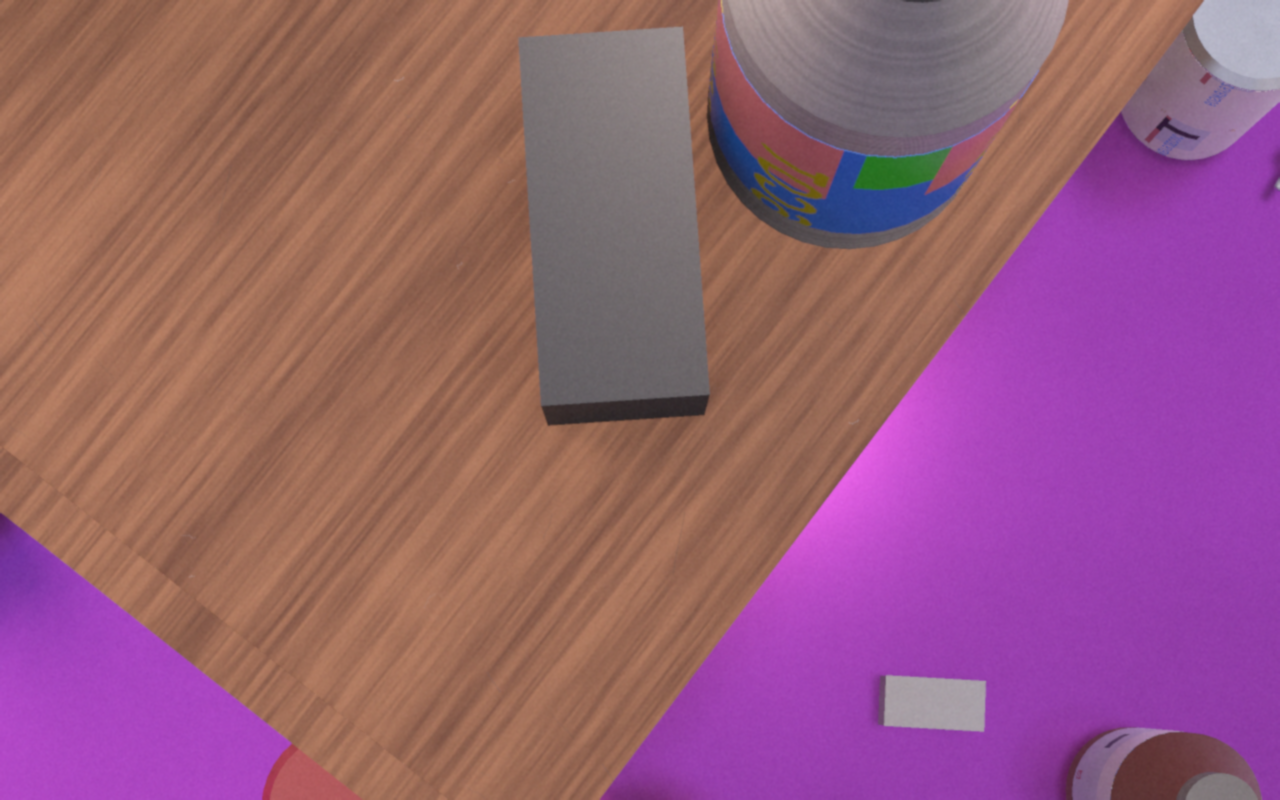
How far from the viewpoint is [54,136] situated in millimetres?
428

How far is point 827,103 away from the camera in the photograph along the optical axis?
13.20 inches

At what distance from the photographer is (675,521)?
16.40 inches

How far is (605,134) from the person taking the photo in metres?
0.40

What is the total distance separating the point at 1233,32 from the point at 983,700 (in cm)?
31.3

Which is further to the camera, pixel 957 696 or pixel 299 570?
pixel 957 696

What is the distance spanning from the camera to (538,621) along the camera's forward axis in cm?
41.4

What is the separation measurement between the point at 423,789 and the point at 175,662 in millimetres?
556

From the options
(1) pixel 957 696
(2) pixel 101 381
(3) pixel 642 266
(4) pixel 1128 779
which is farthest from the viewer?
(1) pixel 957 696

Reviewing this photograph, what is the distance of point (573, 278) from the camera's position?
39.3cm

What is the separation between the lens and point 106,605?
0.94 m

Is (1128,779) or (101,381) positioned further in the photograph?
(1128,779)

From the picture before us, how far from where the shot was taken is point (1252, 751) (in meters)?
0.93

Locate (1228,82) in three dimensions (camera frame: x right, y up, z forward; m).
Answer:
(0.250, 0.135, 0.852)

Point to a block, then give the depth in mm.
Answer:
[932, 703], 910 mm

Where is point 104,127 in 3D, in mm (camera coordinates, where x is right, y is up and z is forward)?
(-114, 58, 428)

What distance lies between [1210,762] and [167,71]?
54.8 cm

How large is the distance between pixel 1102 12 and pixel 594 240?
126 millimetres
